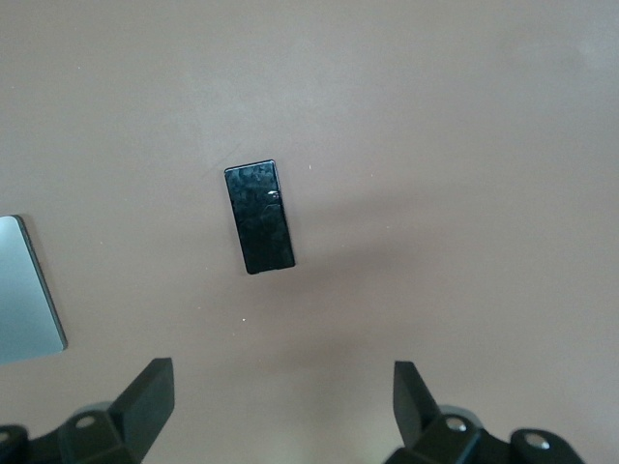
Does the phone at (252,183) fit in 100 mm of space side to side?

yep

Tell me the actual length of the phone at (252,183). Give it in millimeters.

155 mm

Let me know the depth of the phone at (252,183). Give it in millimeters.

529 mm

